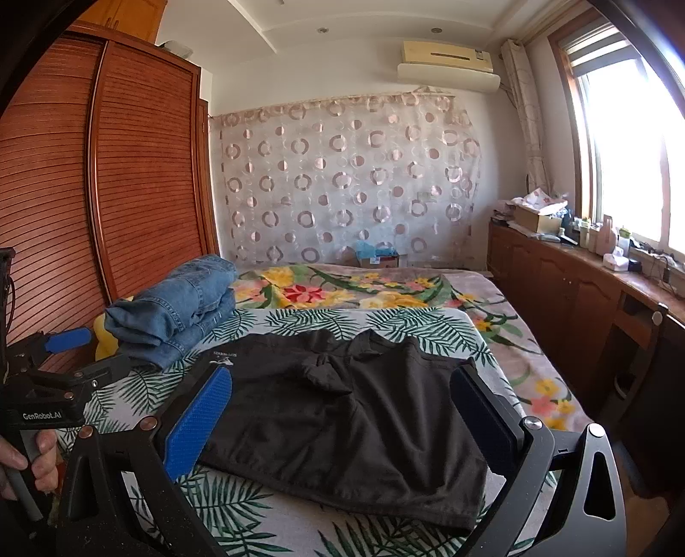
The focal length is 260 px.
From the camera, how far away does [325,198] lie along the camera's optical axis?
6.503ft

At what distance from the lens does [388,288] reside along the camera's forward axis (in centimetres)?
122.6

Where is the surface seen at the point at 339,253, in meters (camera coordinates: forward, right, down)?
(2.099, 0.022, -0.356)

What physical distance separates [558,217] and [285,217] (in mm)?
1944

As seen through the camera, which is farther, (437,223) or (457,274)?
(437,223)

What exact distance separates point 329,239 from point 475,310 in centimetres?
138.1

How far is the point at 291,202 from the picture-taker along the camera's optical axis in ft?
6.679

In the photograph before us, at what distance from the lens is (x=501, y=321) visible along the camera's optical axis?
81.7 cm

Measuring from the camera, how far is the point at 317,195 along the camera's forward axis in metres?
1.984

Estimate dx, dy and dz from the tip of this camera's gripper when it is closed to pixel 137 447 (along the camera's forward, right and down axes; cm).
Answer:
(-7.5, -5.8, 0.6)

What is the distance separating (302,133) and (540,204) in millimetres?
1780

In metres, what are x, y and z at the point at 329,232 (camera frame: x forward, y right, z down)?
(2.061, -0.057, -0.515)

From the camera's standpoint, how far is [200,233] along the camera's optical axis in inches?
51.95

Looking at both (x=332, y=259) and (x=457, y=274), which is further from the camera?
(x=332, y=259)

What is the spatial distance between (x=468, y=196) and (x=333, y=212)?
1.032 meters

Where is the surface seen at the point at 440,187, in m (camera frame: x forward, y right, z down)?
(1.781, 0.759, -0.816)

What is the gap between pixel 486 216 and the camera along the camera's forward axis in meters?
1.762

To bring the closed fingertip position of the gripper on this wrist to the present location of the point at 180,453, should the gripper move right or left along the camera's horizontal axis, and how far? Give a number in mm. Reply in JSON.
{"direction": "left", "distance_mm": 50}

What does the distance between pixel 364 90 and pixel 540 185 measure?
1.503 meters

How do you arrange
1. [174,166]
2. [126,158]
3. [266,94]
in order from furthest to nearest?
[266,94] → [174,166] → [126,158]

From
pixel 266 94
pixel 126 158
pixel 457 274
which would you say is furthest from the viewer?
pixel 266 94

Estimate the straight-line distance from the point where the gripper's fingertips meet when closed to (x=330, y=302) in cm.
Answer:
99.5

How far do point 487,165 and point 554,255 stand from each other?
0.939 meters

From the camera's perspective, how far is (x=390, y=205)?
6.255 ft

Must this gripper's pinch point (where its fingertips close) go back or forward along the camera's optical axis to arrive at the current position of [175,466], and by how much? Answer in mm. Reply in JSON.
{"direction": "back", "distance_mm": 69}

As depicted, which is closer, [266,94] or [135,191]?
[135,191]

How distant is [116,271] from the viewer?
31.39 inches
